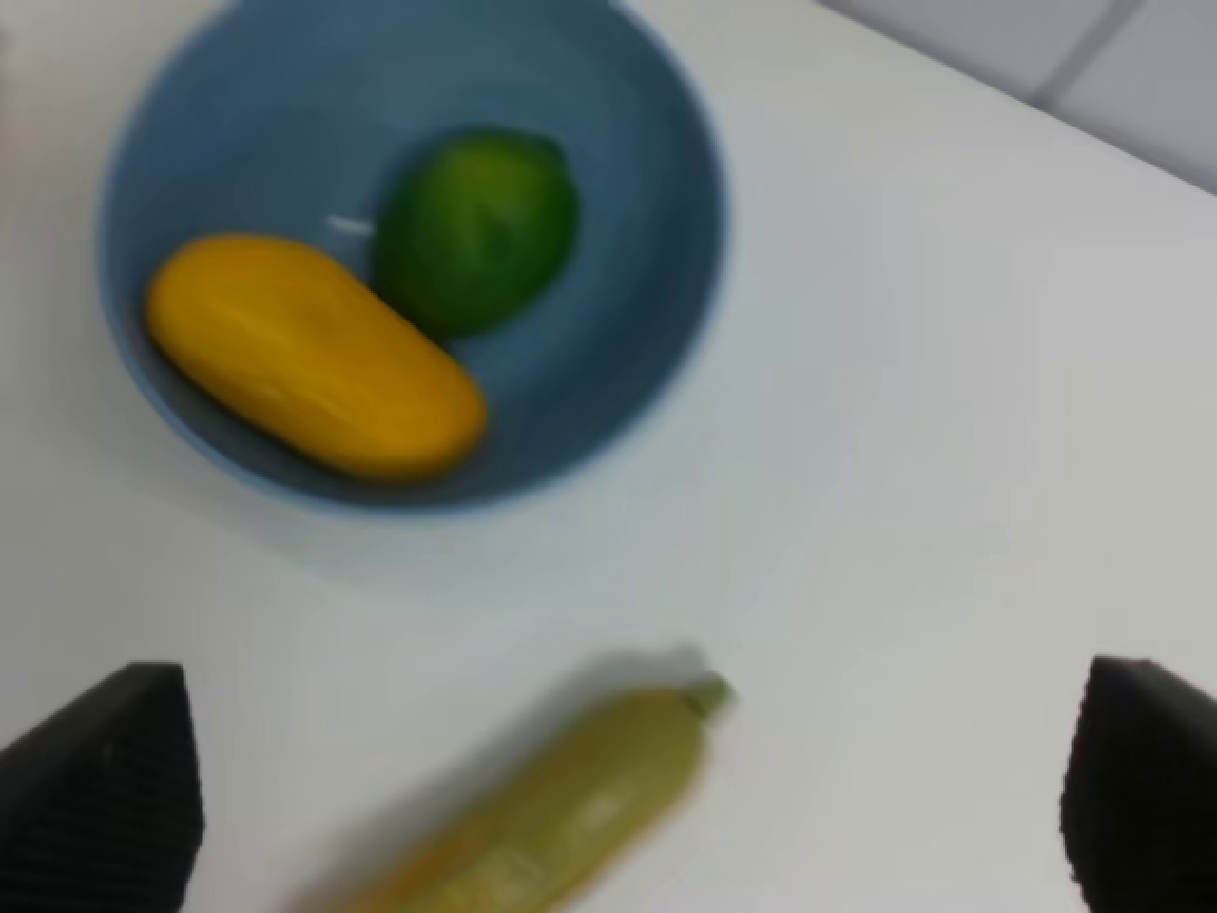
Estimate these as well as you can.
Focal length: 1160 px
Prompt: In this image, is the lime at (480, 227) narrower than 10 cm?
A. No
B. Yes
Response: B

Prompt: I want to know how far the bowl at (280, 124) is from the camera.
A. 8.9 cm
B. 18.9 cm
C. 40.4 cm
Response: C

